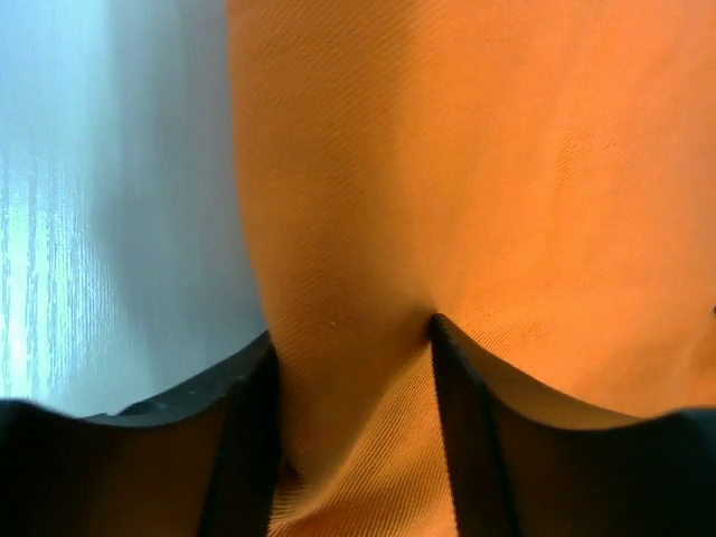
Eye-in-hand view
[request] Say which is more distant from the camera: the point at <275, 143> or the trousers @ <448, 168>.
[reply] the trousers @ <448, 168>
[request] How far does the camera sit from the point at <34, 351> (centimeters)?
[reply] The point at <34, 351> sits about 11.7 centimeters away.
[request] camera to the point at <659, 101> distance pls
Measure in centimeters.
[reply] I'd say 19.7 centimeters.
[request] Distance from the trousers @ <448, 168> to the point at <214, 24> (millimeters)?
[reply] approx 82 millimeters
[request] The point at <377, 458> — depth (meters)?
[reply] Around 0.145 meters.
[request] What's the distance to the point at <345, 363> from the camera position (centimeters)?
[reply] Estimated at 13.0 centimeters.
